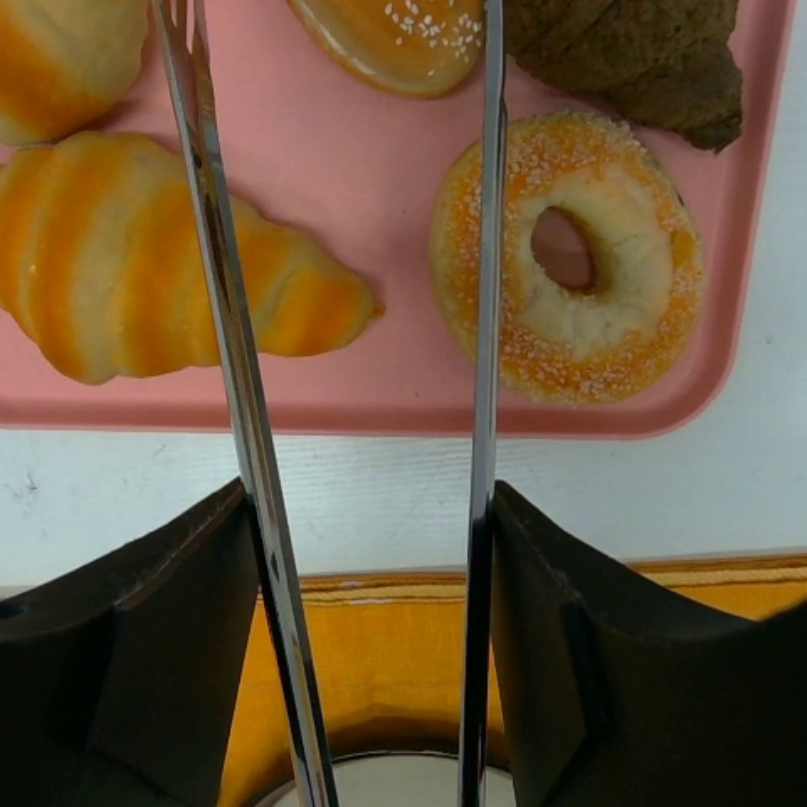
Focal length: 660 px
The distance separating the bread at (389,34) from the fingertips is 12.4 centimeters.
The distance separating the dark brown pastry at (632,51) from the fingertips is 13.7 centimeters.
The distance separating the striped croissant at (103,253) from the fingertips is 11.2 centimeters.
